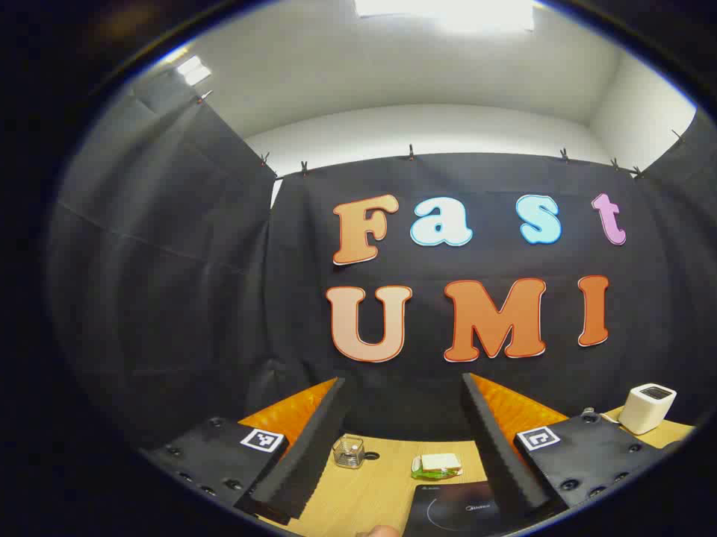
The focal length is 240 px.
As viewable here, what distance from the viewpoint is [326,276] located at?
0.907 metres

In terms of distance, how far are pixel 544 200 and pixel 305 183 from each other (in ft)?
3.644

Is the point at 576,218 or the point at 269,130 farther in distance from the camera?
the point at 269,130

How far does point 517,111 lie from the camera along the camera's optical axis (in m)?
1.294

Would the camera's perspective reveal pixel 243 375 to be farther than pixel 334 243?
No

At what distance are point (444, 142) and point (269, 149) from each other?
5.222 feet

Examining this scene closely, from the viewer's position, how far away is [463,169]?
879 mm

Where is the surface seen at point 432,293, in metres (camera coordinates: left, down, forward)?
(-0.236, 0.093, 0.741)

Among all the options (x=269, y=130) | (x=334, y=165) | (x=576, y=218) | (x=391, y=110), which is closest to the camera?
(x=576, y=218)

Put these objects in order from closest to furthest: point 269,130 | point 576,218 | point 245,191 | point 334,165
point 576,218 → point 245,191 → point 334,165 → point 269,130

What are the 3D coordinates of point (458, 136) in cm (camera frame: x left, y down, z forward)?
(-67.3, -110.5, 136.8)

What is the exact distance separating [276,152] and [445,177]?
5.541 feet

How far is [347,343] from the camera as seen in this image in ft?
2.593

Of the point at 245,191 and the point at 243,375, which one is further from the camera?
the point at 245,191

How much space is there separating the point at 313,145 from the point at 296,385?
1.915 m

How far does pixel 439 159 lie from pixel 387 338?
0.896 metres

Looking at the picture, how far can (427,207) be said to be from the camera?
2.813ft

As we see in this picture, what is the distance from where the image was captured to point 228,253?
2.567 ft

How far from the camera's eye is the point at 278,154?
1848 mm

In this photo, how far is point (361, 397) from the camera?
0.721 m

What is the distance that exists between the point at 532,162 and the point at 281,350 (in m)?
1.422

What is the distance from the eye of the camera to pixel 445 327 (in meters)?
0.690

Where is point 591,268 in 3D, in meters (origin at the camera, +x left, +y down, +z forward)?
(-0.819, 0.000, 0.542)
